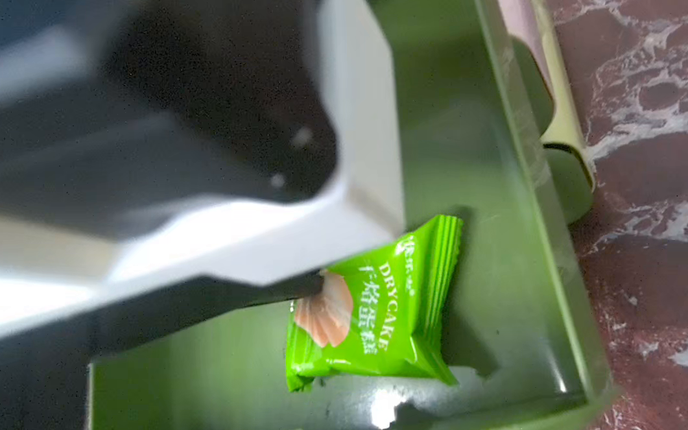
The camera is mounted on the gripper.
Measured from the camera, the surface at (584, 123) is 28.6 centimeters away.
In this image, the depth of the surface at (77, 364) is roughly 9.1 centimeters.
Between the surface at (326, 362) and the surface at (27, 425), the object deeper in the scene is the surface at (326, 362).
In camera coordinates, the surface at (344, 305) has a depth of 15.4 centimeters.
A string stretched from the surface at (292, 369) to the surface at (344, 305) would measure 3.2 centimeters.
